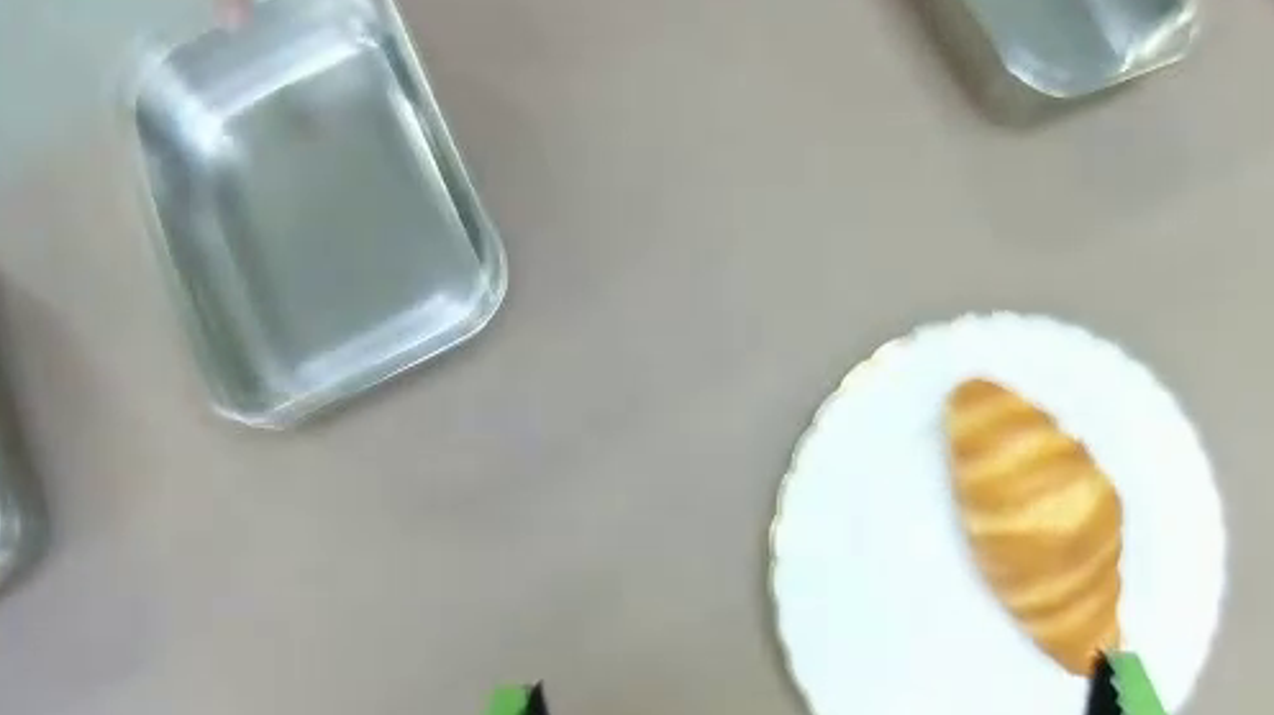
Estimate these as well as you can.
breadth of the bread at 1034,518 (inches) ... 2.7
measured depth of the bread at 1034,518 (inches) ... 14.6
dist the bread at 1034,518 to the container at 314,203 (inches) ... 13.5
